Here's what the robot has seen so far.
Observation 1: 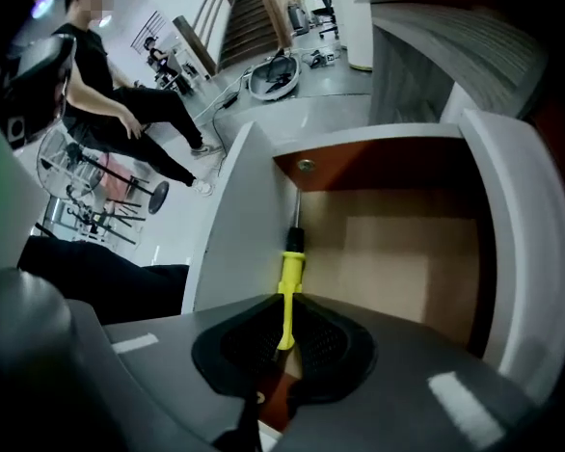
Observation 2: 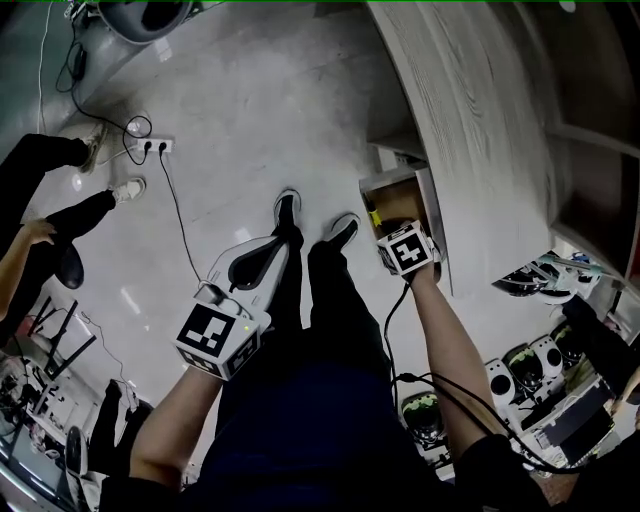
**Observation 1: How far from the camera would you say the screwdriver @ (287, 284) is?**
11.9cm

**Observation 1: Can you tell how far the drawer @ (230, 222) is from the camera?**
7.6cm

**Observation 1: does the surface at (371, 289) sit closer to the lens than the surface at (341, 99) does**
Yes

